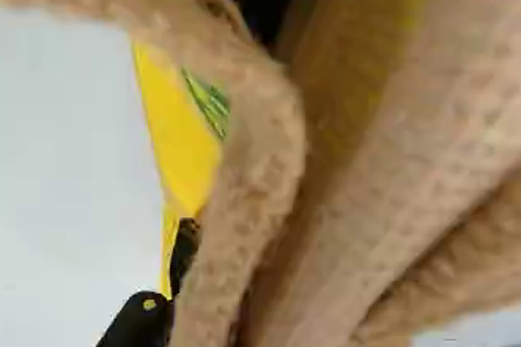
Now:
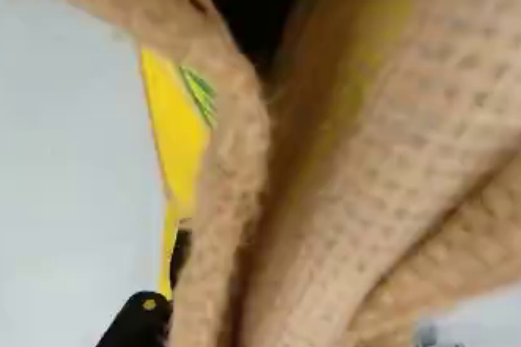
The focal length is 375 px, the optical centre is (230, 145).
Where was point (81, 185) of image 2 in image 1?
[51, 245]
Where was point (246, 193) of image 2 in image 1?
moved
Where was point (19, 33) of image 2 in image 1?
out of view
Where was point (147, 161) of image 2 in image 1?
[122, 194]
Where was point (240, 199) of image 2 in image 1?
moved
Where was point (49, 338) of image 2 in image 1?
out of view
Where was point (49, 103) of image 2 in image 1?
out of view
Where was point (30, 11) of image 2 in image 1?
out of view
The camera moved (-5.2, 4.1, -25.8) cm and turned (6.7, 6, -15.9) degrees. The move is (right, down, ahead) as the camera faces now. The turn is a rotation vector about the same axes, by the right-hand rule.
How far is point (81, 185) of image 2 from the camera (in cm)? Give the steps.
Match in image 1: (51, 245)
Lens distortion: small
Without the rotation = (51, 245) rotated by (-6.7, -6, 15.9) degrees = (-36, 236)
Disparity in x = -36 - 81 = -117 px
Pixels from centre = -36 - 230 = -266 px
Depth = (focal length * move right - pixels from centre * move ahead) / disparity = (375 * (-5.2) - (-266) * (-25.8)) / (-117) = (-1950 - 6862.8) / (-117) = -8812.8 / (-117) = 75.3 cm
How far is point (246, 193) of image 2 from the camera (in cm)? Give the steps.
Match in image 1: it moved, so can't triangulate
Estimated depth ~ 7.5 cm
